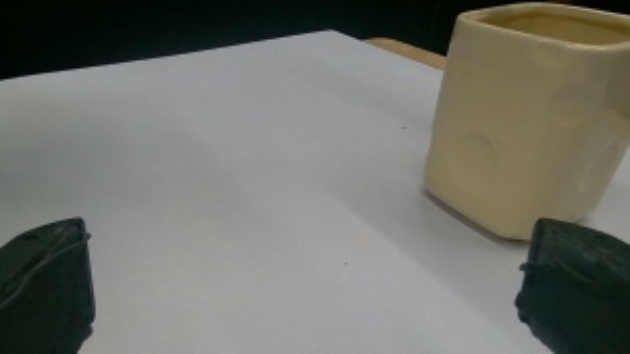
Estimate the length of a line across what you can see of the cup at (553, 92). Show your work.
Actual span ≈ 13.5 cm
Edge pixels: (522, 239), (572, 7)
Apparent span = √((572 − 522)² + (239 − 7)²) = 237 px
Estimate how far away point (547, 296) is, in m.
0.085
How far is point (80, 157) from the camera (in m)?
0.341
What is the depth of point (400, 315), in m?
0.210
